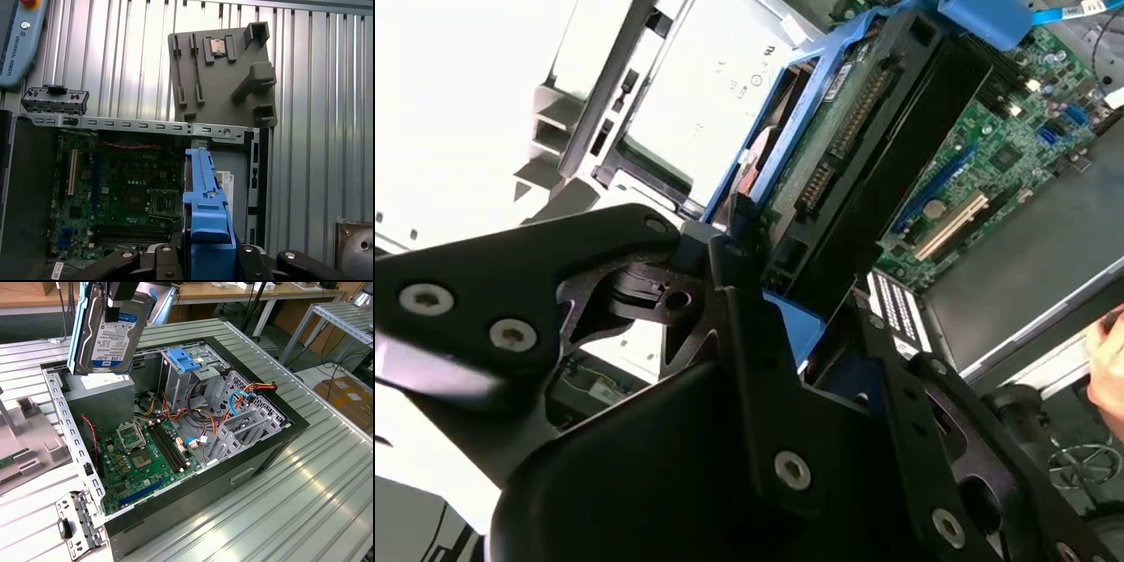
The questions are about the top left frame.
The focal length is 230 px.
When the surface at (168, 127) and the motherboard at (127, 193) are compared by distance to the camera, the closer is the surface at (168, 127).
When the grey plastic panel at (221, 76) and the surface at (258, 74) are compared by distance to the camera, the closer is the surface at (258, 74).
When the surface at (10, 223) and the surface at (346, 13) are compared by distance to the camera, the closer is the surface at (10, 223).
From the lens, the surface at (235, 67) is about 48 cm away.
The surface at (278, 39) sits 50 cm from the camera.
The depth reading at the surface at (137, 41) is 48 cm.
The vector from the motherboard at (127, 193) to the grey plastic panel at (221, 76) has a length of 30 cm.
